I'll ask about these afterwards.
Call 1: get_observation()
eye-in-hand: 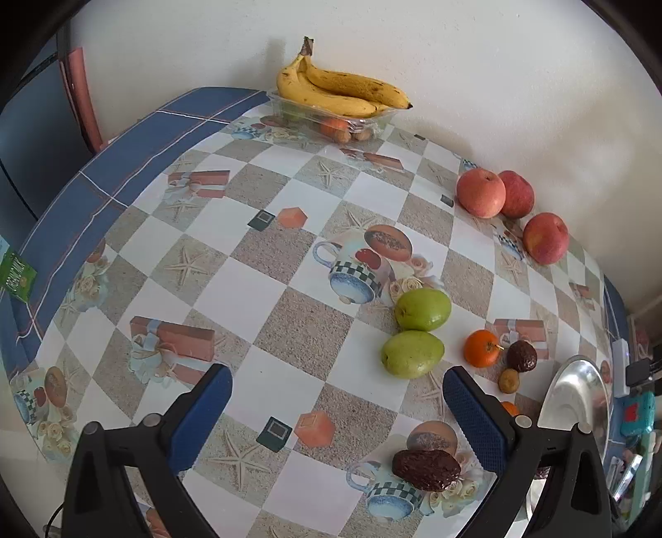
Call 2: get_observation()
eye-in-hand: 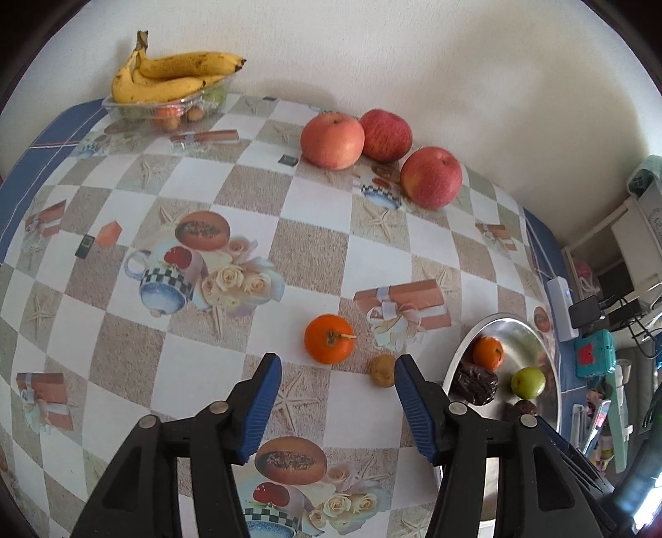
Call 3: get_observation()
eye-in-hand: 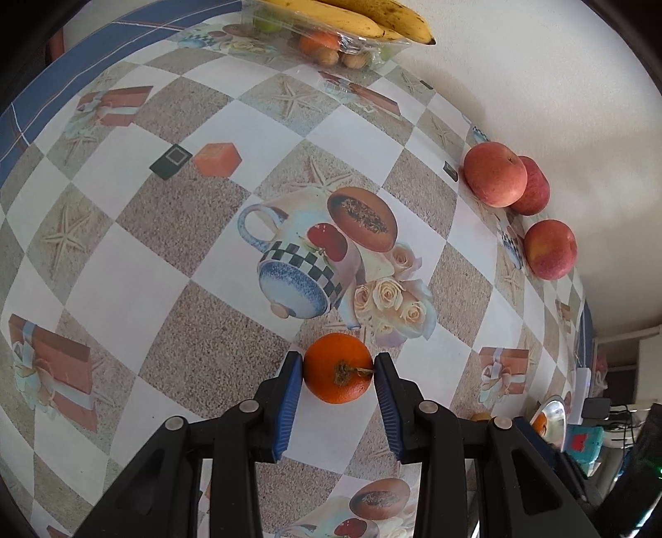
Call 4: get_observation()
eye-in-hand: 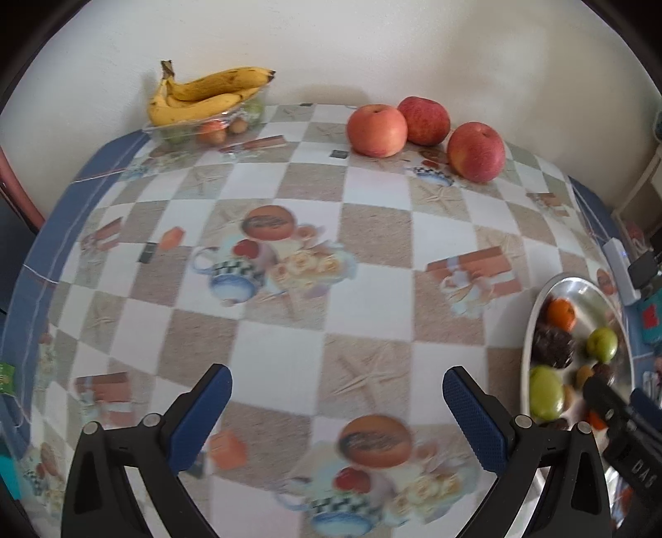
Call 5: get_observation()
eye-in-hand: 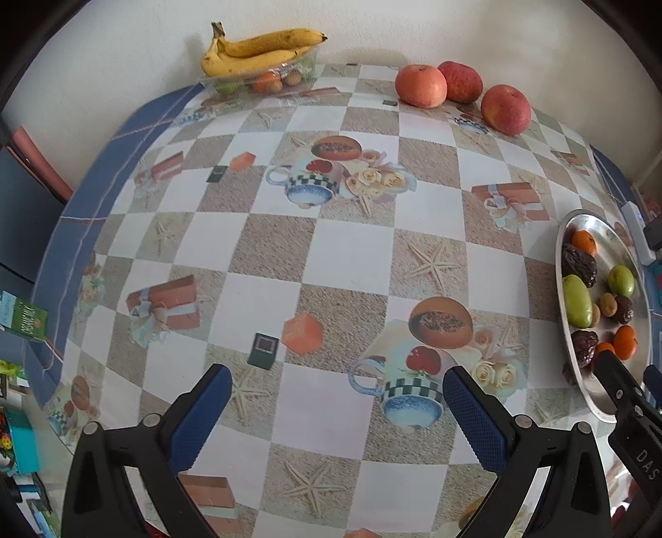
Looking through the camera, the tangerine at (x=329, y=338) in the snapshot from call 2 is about 0.164 m away.
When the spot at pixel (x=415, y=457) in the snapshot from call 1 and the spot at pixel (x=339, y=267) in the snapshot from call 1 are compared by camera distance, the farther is the spot at pixel (x=339, y=267) in the snapshot from call 1.
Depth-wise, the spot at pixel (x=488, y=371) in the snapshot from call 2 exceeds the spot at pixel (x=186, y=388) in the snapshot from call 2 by 0.046 m.
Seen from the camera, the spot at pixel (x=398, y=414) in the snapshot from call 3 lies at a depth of 0.073 m.
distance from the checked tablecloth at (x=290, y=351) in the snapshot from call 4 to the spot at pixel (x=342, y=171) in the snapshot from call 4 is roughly 0.189 m
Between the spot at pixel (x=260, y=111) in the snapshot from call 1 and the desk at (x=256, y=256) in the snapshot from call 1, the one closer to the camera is the desk at (x=256, y=256) in the snapshot from call 1.
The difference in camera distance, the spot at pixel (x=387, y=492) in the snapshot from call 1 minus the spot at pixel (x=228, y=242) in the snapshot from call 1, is -0.076 m.
